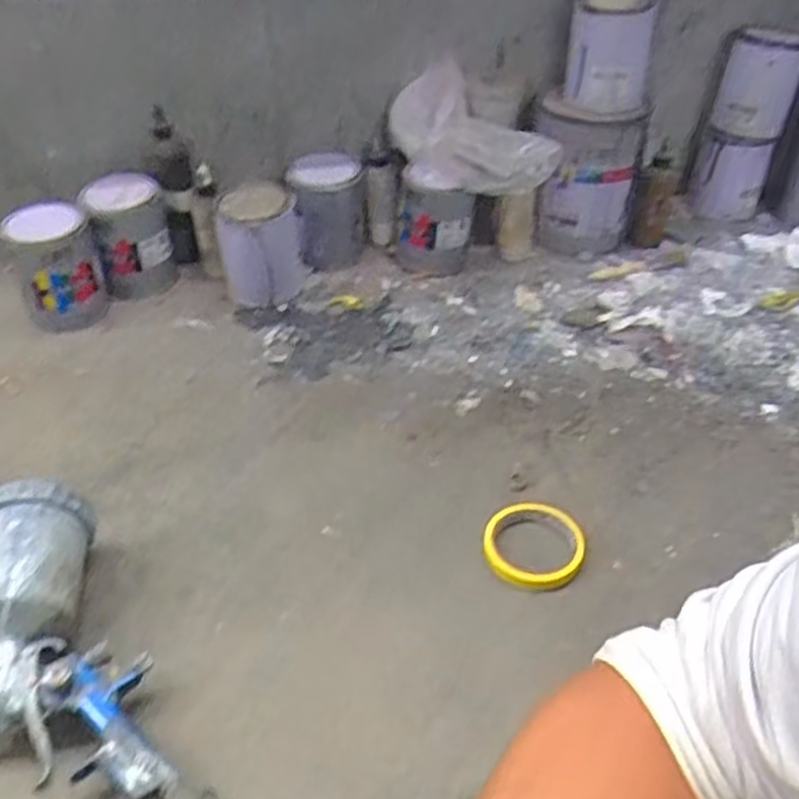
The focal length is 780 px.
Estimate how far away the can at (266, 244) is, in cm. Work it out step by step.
Opposite edges: (260, 180), (260, 307)
Real span ≈ 17.3 cm
Apparent span = 307 − 180 = 127 px
Distance from the camera = focal length × real span ÷ apparent span = 780 × 17.3 ÷ 127 = 106.3 cm
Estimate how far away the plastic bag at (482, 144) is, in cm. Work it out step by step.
Opposite edges: (402, 89), (530, 191)
Real span ≈ 22.3 cm
Apparent span = √((530 − 402)² + (191 − 89)²) = 164 px
Distance from the camera = focal length × real span ÷ apparent span = 780 × 22.3 ÷ 164 = 106.1 cm
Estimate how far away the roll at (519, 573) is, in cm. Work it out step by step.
Opposite edges: (481, 546), (586, 546)
Real span ≈ 10.1 cm
Apparent span = 586 − 481 = 105 px
Distance from the camera = focal length × real span ÷ apparent span = 780 × 10.1 ÷ 105 = 75.0 cm
